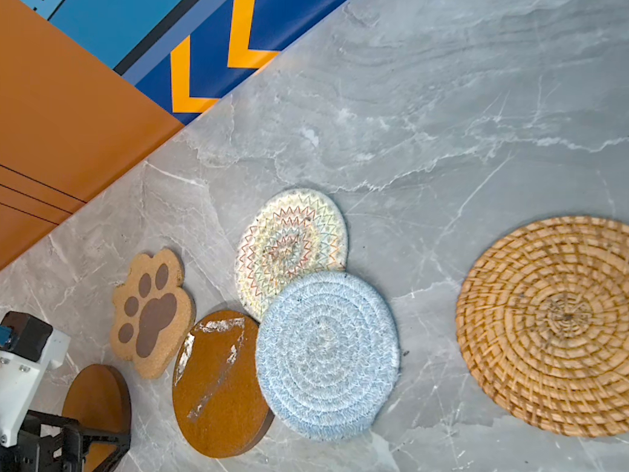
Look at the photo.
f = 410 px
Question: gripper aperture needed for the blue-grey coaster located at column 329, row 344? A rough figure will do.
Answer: 10 centimetres

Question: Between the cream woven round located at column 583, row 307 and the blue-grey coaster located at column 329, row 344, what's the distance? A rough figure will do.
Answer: 14 centimetres

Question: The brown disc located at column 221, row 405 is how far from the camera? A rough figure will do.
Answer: 33 centimetres

